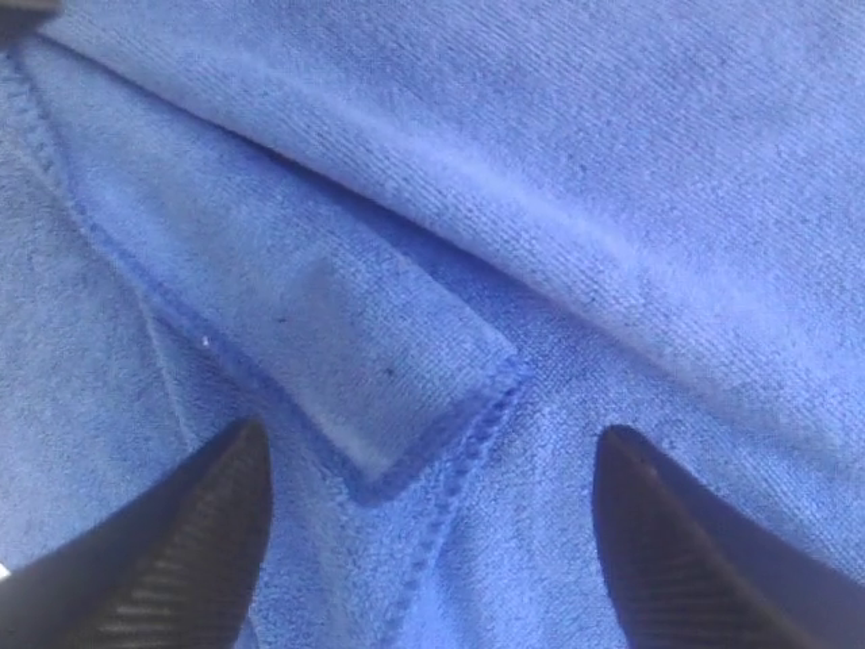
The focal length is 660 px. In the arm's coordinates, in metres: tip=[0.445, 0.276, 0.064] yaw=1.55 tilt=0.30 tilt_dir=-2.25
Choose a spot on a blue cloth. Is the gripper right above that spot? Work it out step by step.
Blue cloth: at (452, 237)
Spot straight below the gripper: (457, 446)
Offset right in the image ≈ -0.004 m
Offset up in the image ≈ 0.042 m
Image right, in the arm's axes = (cos(yaw), sin(yaw)) = (cos(1.55), sin(1.55)) = (0.021, 1.000)
Image up, in the arm's axes = (-sin(yaw), cos(yaw)) = (-1.000, 0.021)
Move = offset right × image right + offset up × image up = -0.004 × (0.021, 1.000) + 0.042 × (-1.000, 0.021) = (-0.042, -0.003) m
Goal = tip + move = (0.445, 0.276) + (-0.042, -0.003) = (0.403, 0.273) m
Distance to move = √((-0.042)² + (-0.003)²) = 0.042 m
Lined up (within 0.02 m)? 0.042 ≥ 0.02, so no
